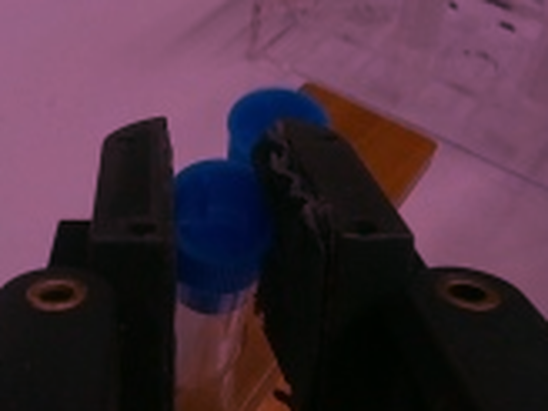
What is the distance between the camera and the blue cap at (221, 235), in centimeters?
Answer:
8.7
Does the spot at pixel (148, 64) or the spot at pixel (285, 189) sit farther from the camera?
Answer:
spot at pixel (148, 64)
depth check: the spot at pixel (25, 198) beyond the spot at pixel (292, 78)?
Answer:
no
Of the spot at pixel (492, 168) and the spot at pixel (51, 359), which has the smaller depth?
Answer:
spot at pixel (51, 359)
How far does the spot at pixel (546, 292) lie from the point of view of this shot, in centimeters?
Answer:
25.9
